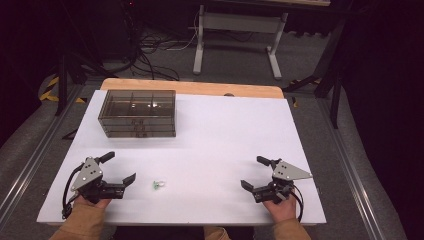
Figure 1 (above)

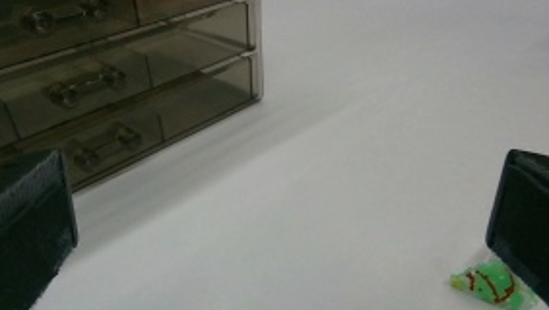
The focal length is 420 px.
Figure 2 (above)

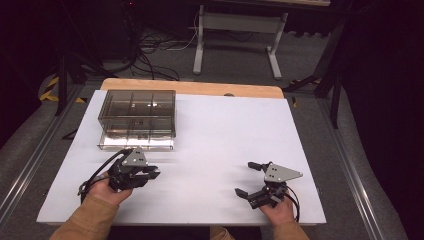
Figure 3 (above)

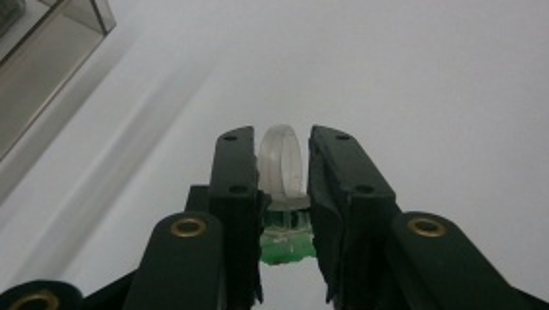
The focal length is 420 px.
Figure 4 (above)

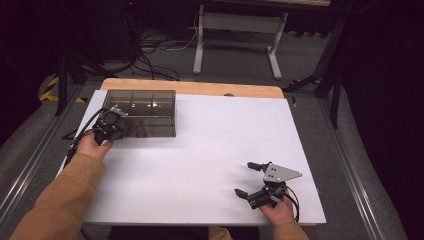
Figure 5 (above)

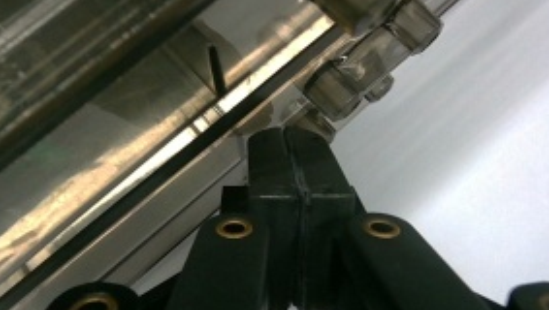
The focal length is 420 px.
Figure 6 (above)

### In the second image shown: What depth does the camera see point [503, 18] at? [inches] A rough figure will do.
18

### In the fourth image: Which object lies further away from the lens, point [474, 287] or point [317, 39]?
point [317, 39]

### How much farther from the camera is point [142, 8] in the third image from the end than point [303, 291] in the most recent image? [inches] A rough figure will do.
5

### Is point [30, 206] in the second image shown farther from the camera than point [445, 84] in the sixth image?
no

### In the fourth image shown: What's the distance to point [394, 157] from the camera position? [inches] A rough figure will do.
7

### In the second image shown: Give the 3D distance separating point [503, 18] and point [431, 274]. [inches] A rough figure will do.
15

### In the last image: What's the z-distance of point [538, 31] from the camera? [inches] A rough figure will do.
6

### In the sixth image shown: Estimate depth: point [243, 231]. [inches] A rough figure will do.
3

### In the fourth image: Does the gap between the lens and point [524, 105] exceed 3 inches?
yes

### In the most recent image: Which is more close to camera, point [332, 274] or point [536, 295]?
point [536, 295]

